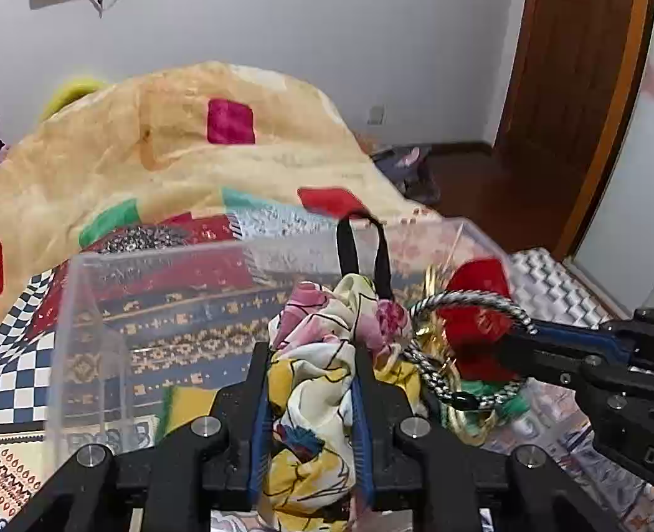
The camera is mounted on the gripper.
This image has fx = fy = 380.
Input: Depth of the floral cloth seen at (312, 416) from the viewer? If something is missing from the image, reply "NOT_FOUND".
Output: About 9.7 centimetres.
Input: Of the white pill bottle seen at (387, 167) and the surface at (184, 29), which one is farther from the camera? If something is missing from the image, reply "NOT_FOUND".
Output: NOT_FOUND
